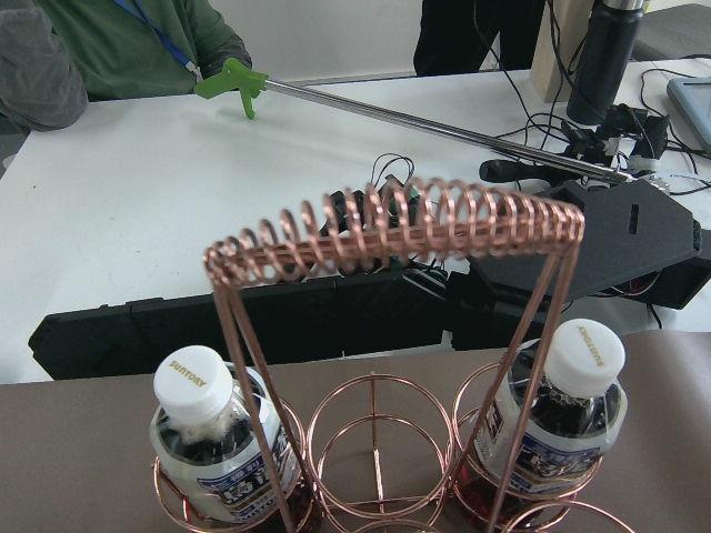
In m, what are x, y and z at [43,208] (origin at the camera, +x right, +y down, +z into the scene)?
(-0.486, -0.095, 0.802)

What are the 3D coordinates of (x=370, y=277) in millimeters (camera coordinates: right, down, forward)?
(13, 7, 476)

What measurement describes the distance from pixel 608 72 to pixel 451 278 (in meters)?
0.510

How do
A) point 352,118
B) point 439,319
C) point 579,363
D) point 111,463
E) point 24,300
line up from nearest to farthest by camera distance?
1. point 579,363
2. point 111,463
3. point 439,319
4. point 24,300
5. point 352,118

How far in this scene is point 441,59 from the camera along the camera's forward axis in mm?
1179

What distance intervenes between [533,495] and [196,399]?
0.617 feet

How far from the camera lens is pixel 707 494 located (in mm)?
379

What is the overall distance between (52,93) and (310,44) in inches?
58.33

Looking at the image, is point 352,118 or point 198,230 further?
point 352,118

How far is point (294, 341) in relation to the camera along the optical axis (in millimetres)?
518

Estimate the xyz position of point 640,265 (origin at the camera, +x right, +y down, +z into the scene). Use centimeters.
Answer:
(27.2, -0.3, 49.4)

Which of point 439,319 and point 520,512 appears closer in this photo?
point 520,512

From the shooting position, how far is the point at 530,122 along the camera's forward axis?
0.893 metres

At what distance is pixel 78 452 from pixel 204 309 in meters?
0.153

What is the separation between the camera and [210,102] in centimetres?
99.0

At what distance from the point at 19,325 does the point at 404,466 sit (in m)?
0.527

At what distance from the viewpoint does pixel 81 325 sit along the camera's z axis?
0.463 meters

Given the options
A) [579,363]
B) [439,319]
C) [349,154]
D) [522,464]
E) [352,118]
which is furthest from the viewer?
[352,118]

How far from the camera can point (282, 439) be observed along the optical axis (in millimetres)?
265

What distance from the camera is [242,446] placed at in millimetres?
236

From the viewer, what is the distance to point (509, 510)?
0.308 m

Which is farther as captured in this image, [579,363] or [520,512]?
[520,512]

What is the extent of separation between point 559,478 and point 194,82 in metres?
1.175
